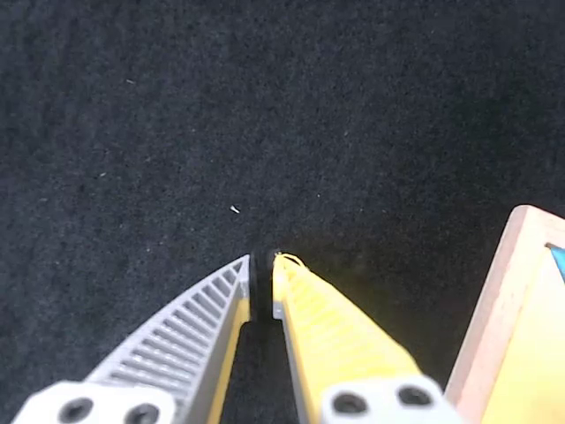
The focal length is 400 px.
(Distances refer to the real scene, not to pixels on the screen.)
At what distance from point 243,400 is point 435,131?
0.371 ft

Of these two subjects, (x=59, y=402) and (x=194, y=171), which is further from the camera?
(x=194, y=171)

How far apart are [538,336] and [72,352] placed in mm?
153

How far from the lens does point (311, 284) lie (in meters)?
0.113

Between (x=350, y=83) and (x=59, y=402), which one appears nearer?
(x=59, y=402)

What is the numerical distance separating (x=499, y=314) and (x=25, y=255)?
6.13 inches

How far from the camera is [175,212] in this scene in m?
0.135

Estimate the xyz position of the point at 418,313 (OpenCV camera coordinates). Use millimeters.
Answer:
(50, 36, 138)

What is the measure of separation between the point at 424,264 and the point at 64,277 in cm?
12.1

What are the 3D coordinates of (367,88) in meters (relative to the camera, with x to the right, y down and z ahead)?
(0.033, -0.041, 0.140)

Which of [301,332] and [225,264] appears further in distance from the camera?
[225,264]

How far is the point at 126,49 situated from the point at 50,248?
0.071 meters

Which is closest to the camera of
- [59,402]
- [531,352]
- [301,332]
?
[59,402]

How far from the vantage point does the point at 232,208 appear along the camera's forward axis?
13.6 centimetres

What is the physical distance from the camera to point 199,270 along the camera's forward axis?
134mm

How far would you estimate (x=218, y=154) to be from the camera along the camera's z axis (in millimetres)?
136

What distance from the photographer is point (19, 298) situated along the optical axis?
0.131m

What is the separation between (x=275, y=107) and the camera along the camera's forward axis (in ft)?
0.453

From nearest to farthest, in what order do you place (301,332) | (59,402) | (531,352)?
1. (59,402)
2. (301,332)
3. (531,352)

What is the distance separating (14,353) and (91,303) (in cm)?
2.9

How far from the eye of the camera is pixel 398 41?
0.142m

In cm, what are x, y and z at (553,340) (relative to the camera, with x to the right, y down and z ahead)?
(9.3, 4.4, 13.3)

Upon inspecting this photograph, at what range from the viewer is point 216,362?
3.64 inches
